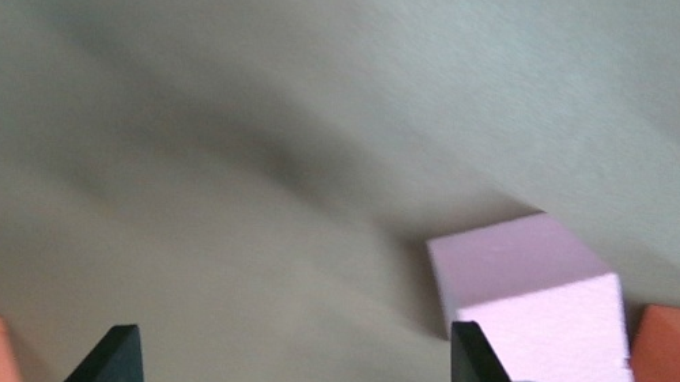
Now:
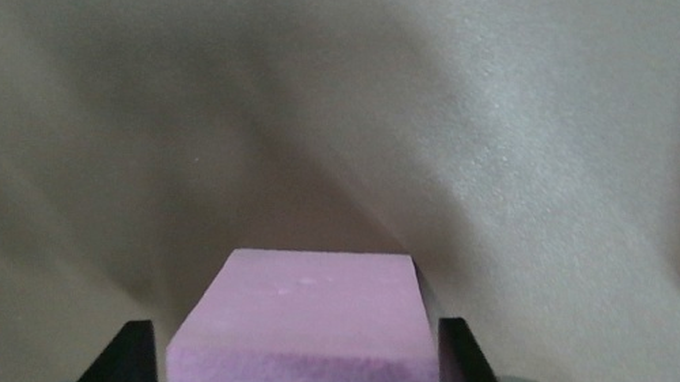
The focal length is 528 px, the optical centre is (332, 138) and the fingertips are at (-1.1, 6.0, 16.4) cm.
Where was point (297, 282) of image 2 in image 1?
[491, 251]
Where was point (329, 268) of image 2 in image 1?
[503, 236]
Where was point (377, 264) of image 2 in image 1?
[531, 224]
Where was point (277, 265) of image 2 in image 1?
[469, 244]
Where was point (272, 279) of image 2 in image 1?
[475, 253]
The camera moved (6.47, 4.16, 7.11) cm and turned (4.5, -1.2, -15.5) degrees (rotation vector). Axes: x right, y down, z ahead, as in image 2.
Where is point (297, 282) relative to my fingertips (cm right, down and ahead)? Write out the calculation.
Match in image 1: (491, 251)
Lens distortion: small
With the camera's turn undone = (491, 251) rotated by (-4.5, 1.2, 15.5) degrees = (464, 337)
Disparity in x = 464 − 297 = 167 px
Pixels from centre = 464 − 332 = 132 px
Depth = (focal length × move right − pixels from centre × move ahead) ÷ disparity = (528 × 6.47 − 132 × 7.11) ÷ 167 = (3416.16 − 938.52) ÷ 167 = 2477.64 ÷ 167 = 14.8 cm
Right of the camera = (x − centre x) × depth ÷ focal length = (297 − 332) × 14.8 ÷ 528 = -1.0 cm
Down from the camera = (y − centre y) × depth ÷ focal length = (282 − 138) × 14.8 ÷ 528 = 4.0 cm
Offset = (right, down, depth) − fingertips = (-1.0, 4.0, 14.8) − (-1.1, 6.0, 16.4) = (0.1, -2.0, -1.6) cm
Between the fingers? no
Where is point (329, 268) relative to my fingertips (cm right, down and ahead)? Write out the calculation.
Match in image 1: (503, 236)
Lens distortion: small
With the camera's turn undone = (503, 236) rotated by (-4.5, 1.2, 15.5) degrees = (480, 325)
Disparity in x = 480 − 329 = 151 px
Pixels from centre = 480 − 332 = 148 px
Depth = (focal length × move right − pixels from centre × move ahead) ÷ disparity = (528 × 6.47 − 148 × 7.11) ÷ 151 = (3416.16 − 1052.28) ÷ 151 = 2363.88 ÷ 151 = 15.7 cm
Right of the camera = (x − centre x) × depth ÷ focal length = (329 − 332) × 15.7 ÷ 528 = -0.1 cm
Down from the camera = (y − centre y) × depth ÷ focal length = (268 − 138) × 15.7 ÷ 528 = 3.9 cm
Offset = (right, down, depth) − fingertips = (-0.1, 3.9, 15.7) − (-1.1, 6.0, 16.4) = (1.0, -2.1, -0.7) cm
Between the fingers? no
